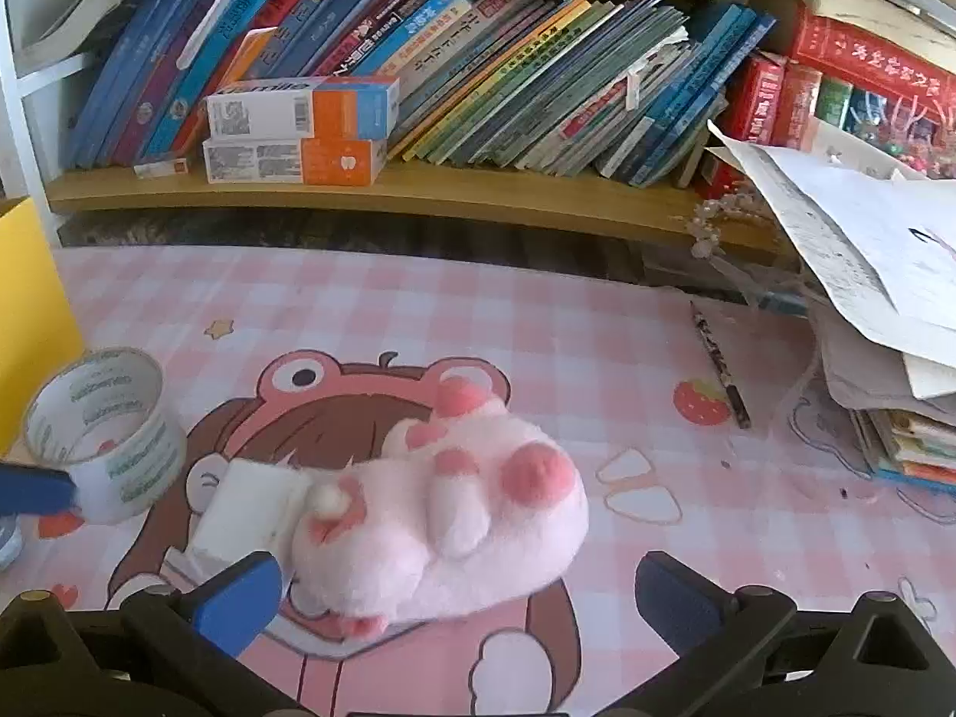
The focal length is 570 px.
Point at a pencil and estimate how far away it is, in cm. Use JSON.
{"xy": [697, 317], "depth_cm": 37.5}
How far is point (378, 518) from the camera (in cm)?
18.4
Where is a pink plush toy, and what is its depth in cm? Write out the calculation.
Pixel: (467, 514)
Edges: (336, 613), (550, 438)
Apparent size = √((550 − 336)² + (613 − 438)²) = 276 px
True size ≈ 9.5 cm
Distance from the camera = focal length × true size ÷ apparent size = 570 × 9.5 ÷ 276 = 19.6 cm
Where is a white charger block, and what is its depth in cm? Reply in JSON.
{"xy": [254, 511], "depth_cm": 22.2}
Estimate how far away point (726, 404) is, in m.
0.318
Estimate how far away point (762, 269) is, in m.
0.388
